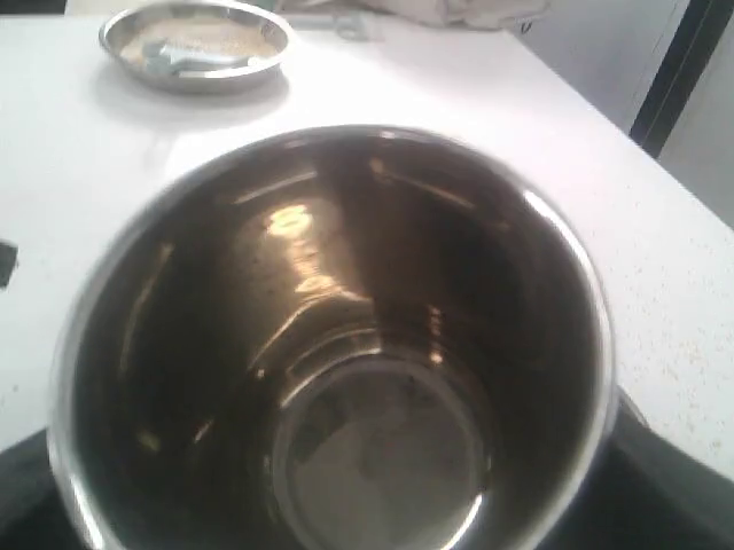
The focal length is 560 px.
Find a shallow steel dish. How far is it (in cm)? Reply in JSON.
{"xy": [195, 45], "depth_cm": 72.4}
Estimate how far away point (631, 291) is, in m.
0.490
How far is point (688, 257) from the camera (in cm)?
53.2
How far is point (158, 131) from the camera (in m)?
0.610
